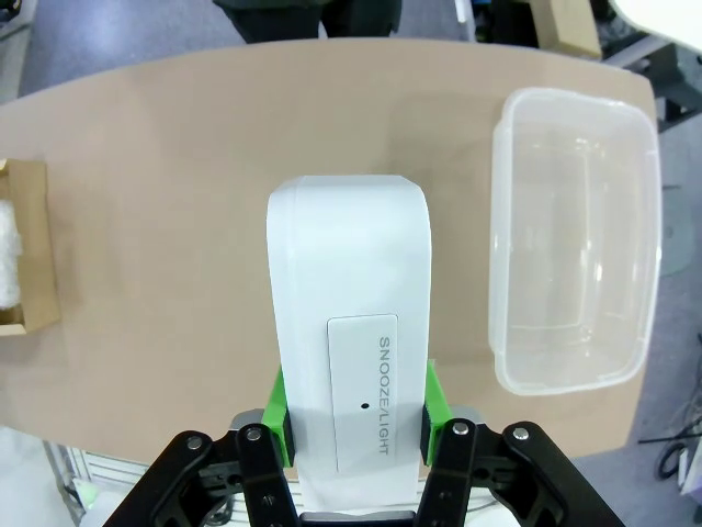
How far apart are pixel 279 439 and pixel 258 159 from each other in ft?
1.352

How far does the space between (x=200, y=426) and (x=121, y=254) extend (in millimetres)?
267

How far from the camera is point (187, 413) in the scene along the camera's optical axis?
518 millimetres

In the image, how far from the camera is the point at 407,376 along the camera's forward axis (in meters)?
0.117

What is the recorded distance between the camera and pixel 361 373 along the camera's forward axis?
0.377 feet

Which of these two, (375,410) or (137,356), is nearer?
(375,410)

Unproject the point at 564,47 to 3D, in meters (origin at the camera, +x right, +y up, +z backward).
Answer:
(0.710, 0.745, -1.055)

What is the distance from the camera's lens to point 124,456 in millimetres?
534

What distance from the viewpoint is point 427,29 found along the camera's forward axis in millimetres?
1246

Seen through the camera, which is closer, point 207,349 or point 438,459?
point 438,459

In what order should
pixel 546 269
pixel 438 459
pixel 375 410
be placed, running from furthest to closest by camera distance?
1. pixel 546 269
2. pixel 375 410
3. pixel 438 459

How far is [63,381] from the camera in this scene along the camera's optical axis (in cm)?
51.8

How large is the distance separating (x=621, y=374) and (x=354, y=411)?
43.8 centimetres

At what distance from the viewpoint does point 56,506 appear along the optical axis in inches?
58.88

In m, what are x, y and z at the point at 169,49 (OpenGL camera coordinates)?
(-0.711, 0.868, -1.292)

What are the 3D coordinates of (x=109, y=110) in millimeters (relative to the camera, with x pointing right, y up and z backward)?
(-337, 225, -457)

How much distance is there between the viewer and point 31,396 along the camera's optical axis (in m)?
0.525

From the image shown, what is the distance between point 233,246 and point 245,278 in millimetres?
42

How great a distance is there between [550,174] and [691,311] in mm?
1683

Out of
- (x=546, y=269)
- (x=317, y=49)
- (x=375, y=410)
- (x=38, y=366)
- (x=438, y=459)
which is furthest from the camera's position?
(x=38, y=366)

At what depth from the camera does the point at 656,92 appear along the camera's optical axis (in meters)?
0.990

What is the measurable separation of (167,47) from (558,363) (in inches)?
64.25
